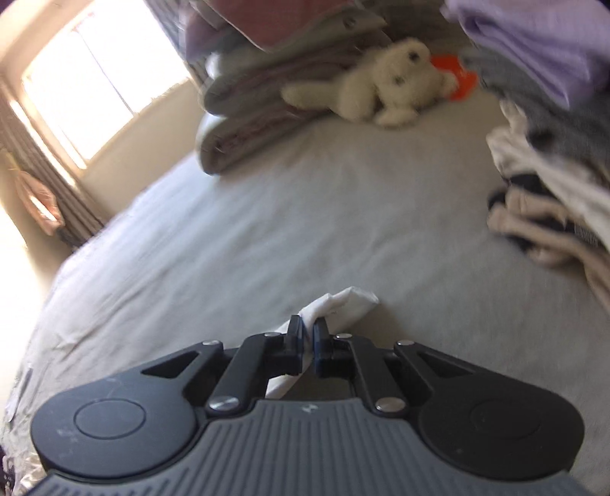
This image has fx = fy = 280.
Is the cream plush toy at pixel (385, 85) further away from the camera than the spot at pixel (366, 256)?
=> yes
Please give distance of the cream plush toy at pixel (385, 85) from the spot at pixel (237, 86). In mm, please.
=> 350 millimeters
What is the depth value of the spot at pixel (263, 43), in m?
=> 0.406 meters
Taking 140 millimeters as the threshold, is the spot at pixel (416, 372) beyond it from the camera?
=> no
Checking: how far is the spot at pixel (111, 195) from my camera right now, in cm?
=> 215.7 centimeters
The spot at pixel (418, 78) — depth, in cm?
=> 36.9 centimeters
